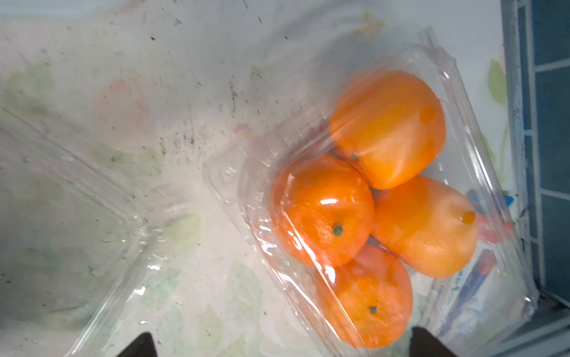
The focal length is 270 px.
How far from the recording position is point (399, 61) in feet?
0.762

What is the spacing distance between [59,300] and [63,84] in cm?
16.2

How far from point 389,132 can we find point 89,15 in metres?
0.220

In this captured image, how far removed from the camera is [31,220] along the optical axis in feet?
0.655

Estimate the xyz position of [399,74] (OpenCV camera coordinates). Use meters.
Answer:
(0.073, -0.062, 0.178)

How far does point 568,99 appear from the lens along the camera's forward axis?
0.280m

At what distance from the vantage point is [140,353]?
0.081m

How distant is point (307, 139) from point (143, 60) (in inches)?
5.43

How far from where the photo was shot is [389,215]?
190 mm

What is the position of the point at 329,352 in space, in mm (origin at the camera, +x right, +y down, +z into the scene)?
(44, 161, 262)

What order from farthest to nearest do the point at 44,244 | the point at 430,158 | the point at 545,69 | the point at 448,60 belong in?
the point at 545,69
the point at 448,60
the point at 44,244
the point at 430,158

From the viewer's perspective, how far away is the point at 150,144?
20.6 centimetres

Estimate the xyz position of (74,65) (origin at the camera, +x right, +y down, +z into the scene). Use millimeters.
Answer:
(-153, -76, 190)

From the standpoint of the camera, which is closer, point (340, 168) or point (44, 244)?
point (340, 168)

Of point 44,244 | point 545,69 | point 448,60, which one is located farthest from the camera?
point 545,69

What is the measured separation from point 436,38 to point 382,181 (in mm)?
138

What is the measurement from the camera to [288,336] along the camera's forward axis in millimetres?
252

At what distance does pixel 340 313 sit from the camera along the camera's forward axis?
19.9cm

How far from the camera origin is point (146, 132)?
205 mm

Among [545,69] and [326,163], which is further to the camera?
[545,69]

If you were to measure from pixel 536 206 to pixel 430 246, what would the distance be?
0.257 metres

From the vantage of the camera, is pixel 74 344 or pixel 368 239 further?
pixel 74 344

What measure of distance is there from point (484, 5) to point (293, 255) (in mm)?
255
